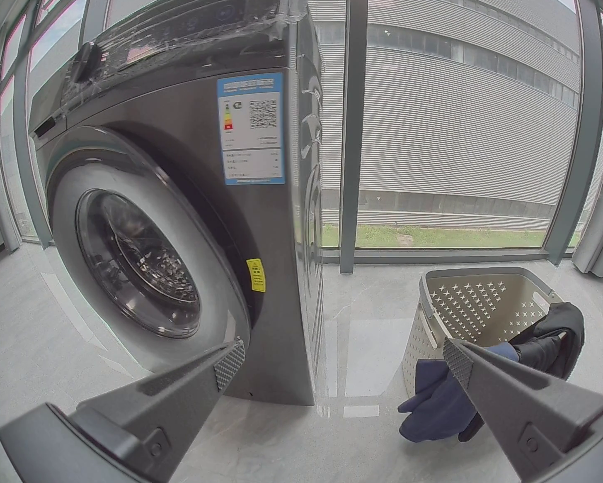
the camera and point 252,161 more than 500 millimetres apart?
No.
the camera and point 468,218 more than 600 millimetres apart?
Yes.
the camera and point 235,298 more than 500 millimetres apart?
No.
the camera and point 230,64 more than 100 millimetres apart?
Yes.
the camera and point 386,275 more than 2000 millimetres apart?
No.
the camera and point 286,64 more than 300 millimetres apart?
No.
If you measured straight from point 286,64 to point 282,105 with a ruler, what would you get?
40 millimetres.
